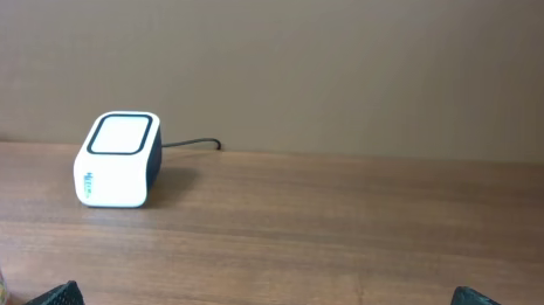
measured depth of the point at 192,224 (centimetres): 44.1
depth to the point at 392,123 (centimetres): 60.9
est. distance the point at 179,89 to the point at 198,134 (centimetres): 8.2
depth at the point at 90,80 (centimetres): 61.0
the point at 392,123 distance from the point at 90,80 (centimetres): 49.0
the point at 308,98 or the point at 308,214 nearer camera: point at 308,214
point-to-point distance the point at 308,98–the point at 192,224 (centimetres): 27.7
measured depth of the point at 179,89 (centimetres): 60.8
